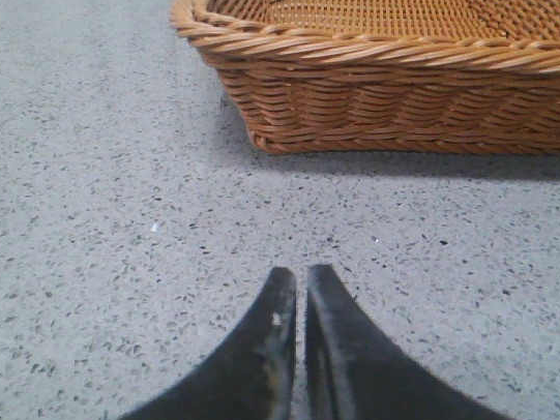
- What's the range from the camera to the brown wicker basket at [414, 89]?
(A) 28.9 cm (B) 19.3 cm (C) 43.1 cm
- (B)
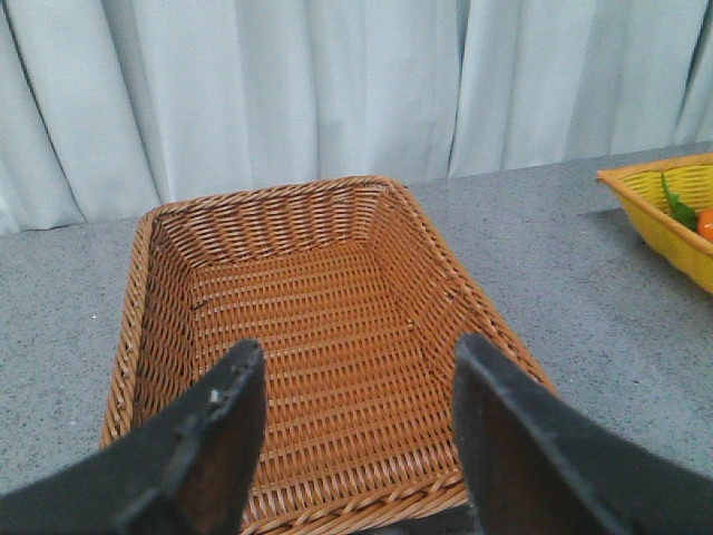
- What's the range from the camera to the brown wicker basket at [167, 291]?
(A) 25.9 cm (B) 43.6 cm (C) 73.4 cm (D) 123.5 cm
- (B)
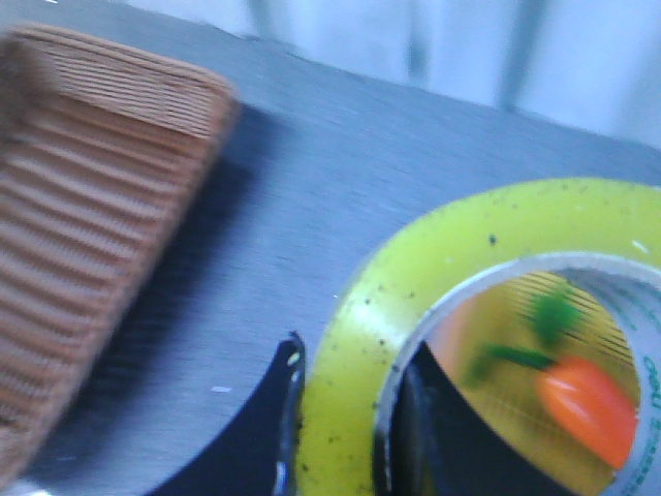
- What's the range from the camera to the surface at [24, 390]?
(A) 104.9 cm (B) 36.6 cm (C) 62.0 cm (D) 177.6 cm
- (B)
